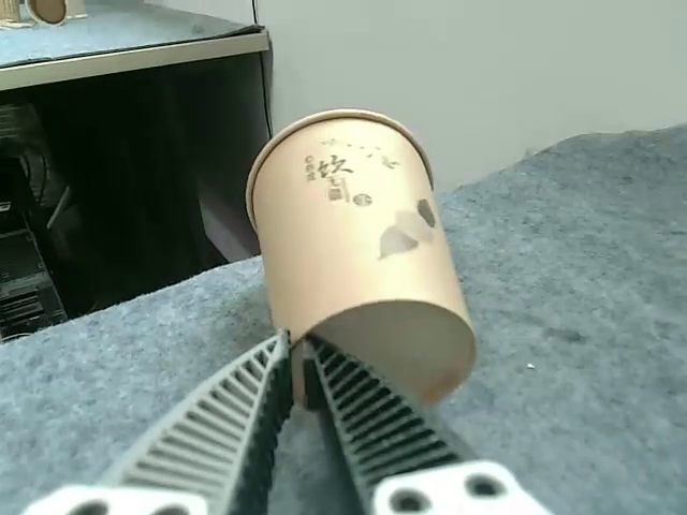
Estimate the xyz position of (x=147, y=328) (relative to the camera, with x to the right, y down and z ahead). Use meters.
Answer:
(-0.067, 0.028, 0.176)

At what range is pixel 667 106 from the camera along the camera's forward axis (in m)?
0.296

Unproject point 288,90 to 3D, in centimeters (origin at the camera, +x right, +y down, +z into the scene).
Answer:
(-6.0, -21.5, 65.0)

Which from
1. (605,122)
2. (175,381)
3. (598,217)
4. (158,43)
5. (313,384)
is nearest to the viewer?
(313,384)

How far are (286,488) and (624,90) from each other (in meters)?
0.318

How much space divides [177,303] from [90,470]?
69 mm

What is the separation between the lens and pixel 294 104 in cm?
64.8

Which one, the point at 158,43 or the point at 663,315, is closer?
the point at 663,315

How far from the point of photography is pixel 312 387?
11.2cm

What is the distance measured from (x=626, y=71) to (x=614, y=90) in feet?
0.044

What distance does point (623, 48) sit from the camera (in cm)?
30.6

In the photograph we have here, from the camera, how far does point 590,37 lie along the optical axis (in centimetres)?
31.9

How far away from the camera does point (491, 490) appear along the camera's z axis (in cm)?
7.5

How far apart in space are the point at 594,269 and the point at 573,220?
0.038 m

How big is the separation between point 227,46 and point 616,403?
0.612 m

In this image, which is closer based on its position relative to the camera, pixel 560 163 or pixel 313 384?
pixel 313 384

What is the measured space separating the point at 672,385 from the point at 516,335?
0.155 ft

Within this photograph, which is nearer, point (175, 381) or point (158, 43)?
point (175, 381)

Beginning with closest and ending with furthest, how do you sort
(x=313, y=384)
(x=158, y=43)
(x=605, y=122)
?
1. (x=313, y=384)
2. (x=605, y=122)
3. (x=158, y=43)

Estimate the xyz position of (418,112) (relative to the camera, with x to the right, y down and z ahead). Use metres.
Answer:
(0.081, -0.134, 0.468)

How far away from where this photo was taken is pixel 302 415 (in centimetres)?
14.2

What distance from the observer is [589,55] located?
32.3 centimetres

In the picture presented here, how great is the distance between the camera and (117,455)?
13.5 centimetres
